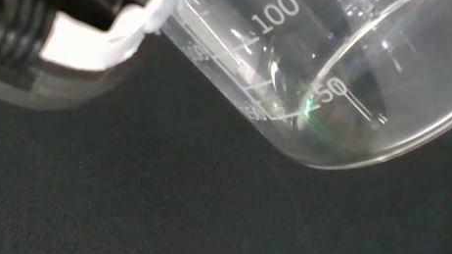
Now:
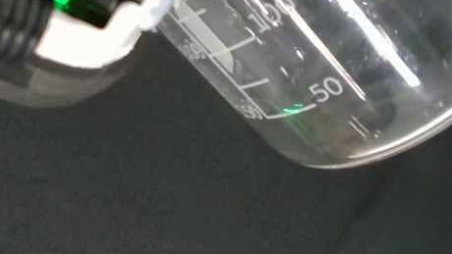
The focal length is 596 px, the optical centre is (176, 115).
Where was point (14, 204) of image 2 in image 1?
out of view
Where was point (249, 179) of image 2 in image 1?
[305, 246]
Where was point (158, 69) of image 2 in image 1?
[196, 120]
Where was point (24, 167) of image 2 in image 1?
[53, 229]
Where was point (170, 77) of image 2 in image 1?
[209, 130]
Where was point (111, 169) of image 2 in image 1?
[146, 231]
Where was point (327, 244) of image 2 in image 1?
out of view
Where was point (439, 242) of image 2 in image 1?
out of view
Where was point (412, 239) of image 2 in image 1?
out of view
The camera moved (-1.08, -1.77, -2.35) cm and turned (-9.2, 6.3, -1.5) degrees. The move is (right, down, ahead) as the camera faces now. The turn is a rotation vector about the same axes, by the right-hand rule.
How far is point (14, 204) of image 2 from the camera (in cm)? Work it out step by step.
In image 1: out of view, so can't triangulate
Estimated depth ≈ 27.1 cm
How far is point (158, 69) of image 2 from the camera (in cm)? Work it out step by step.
In image 1: (196, 120)
Lens distortion: small
With the camera's turn undone = (196, 120) rotated by (9.2, -6.3, 1.5) degrees = (131, 23)
Shift in y = 23 − 69 = -46 px
Pixels from centre = 23 − 115 = -92 px
Depth = (focal length × move down − pixels from centre × move ahead) ÷ shift = (596 × (-1.77) − (-92) × (-2.35)) ÷ (-46) = (-1054.92 − 216.2) ÷ (-46) = -1271.12 ÷ (-46) = 27.6 cm
